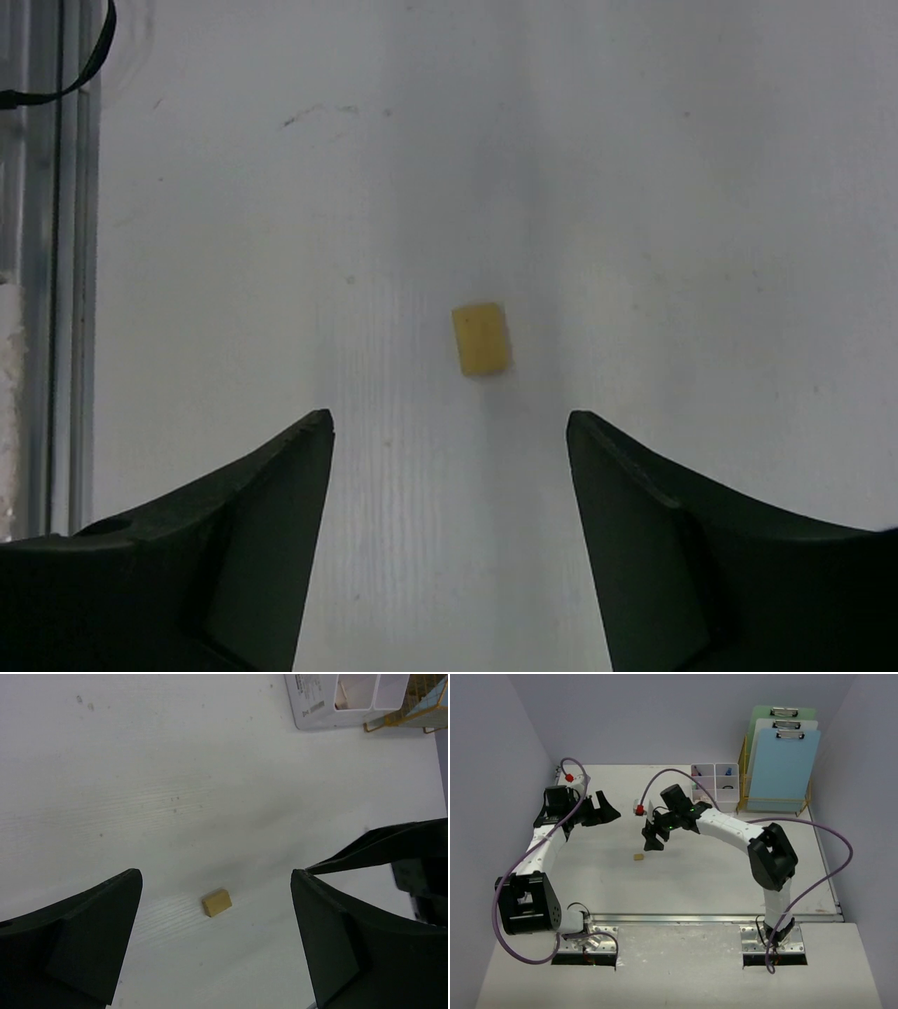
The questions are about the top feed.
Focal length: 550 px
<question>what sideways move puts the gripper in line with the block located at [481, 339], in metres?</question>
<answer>0.015 metres to the right.</answer>
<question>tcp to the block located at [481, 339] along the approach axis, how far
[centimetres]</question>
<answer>9.2 centimetres.</answer>
